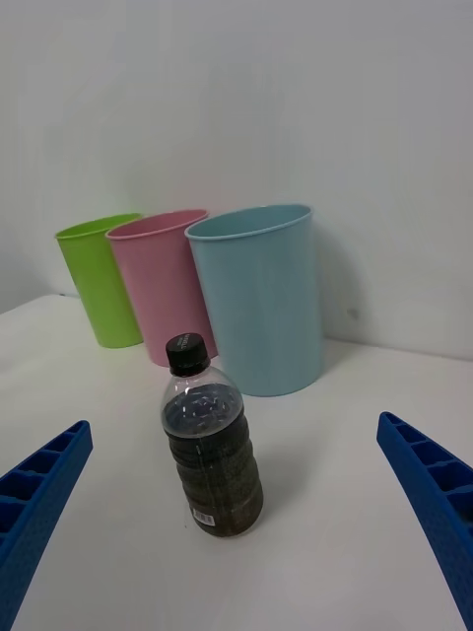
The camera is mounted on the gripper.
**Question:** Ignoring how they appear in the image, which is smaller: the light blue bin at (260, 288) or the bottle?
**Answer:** bottle

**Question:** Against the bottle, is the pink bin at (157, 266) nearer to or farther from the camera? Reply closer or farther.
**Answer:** farther

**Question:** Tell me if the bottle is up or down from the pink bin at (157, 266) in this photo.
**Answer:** down

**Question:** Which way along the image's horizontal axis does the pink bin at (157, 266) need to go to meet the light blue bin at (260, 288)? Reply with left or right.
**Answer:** right

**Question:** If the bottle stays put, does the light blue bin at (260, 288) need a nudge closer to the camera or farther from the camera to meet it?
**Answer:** closer

